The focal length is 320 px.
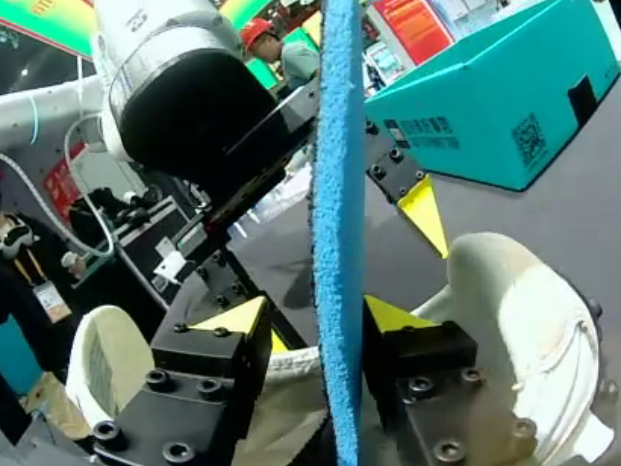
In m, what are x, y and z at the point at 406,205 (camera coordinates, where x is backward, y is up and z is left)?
(-0.145, 0.012, -0.045)

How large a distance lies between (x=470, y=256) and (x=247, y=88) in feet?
0.390

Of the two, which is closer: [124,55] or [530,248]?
[124,55]

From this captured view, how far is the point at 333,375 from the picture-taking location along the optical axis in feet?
0.236

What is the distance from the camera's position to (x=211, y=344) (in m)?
0.084

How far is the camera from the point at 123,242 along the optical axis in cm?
183.0

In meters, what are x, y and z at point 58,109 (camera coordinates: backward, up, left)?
(-0.427, 0.205, 0.473)

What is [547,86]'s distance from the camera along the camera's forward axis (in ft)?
0.795

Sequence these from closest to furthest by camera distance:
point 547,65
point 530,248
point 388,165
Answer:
1. point 388,165
2. point 530,248
3. point 547,65

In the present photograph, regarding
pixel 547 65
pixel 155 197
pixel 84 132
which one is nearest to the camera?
pixel 547 65

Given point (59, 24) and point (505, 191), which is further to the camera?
point (59, 24)

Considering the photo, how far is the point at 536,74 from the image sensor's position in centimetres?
23.7

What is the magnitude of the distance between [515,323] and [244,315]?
0.084 m

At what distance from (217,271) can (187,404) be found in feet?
0.364

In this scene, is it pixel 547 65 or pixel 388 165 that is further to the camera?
pixel 547 65

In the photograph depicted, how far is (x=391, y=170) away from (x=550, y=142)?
0.820 feet

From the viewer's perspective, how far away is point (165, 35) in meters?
0.112

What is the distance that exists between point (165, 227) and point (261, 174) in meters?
2.401

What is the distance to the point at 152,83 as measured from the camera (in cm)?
10.2

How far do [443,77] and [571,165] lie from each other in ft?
0.537

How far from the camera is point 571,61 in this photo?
0.779 ft

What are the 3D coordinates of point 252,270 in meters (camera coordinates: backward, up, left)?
(-0.630, -0.075, 0.115)

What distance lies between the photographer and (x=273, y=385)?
0.416ft
